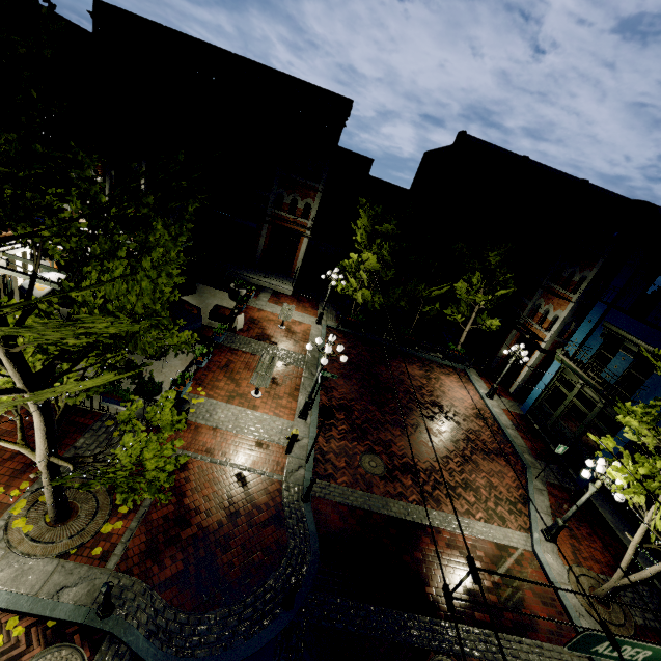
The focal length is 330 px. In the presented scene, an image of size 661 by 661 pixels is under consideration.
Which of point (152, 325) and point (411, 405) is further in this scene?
point (411, 405)

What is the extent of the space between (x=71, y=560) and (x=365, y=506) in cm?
733

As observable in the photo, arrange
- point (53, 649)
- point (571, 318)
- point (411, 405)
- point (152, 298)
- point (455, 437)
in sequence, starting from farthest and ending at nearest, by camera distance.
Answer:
point (571, 318) > point (411, 405) > point (455, 437) > point (53, 649) > point (152, 298)

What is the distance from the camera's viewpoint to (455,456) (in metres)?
13.9

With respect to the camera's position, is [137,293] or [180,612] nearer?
[137,293]

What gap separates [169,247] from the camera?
491 centimetres

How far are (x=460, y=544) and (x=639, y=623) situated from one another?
541cm

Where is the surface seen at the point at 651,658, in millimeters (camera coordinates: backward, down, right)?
(-4018, 3954, 3864)

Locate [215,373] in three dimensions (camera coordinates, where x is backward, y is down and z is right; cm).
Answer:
(-1339, 172, -466)

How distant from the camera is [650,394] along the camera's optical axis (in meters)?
13.3

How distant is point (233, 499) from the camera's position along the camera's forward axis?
354 inches

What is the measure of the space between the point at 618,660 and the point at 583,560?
30.6 feet

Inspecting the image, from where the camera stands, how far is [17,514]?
23.4ft

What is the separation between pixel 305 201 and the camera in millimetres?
23015

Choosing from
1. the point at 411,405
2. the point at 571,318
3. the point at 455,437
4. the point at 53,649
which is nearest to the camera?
the point at 53,649

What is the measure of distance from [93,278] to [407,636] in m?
9.75

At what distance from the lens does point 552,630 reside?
883cm

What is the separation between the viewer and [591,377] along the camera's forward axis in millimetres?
15663

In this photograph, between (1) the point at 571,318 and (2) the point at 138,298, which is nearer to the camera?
(2) the point at 138,298

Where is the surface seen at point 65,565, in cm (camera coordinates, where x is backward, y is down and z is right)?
(-667, 471, -532)

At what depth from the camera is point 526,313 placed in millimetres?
21871

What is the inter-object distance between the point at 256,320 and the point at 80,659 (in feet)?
46.7

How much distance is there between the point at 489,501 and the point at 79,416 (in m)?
13.9
